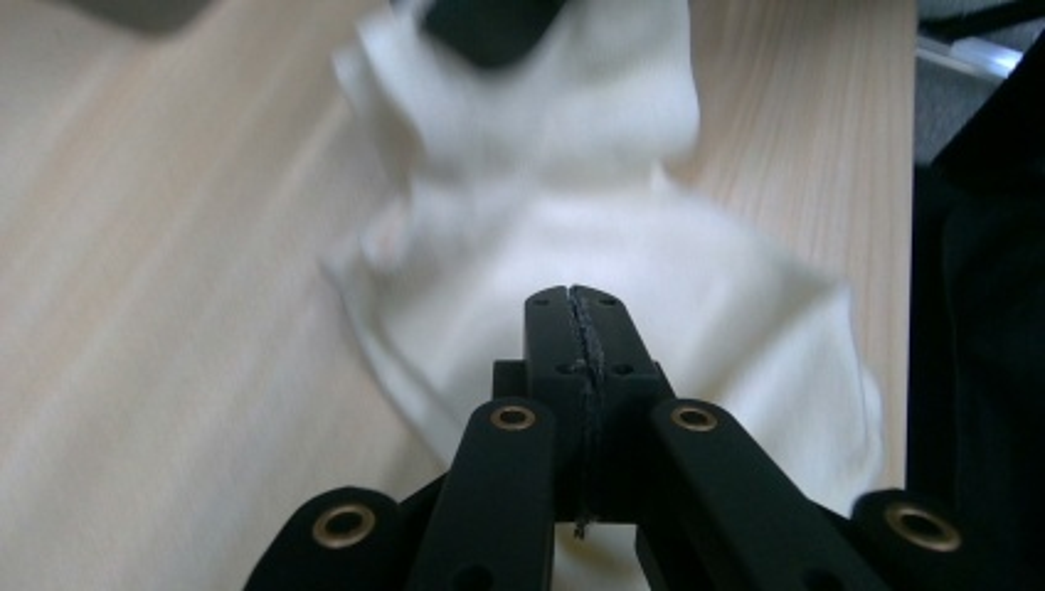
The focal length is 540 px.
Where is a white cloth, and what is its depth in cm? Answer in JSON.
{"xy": [538, 205], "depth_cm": 12.7}
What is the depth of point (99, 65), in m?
0.143
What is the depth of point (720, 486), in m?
0.049
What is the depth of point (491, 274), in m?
0.125
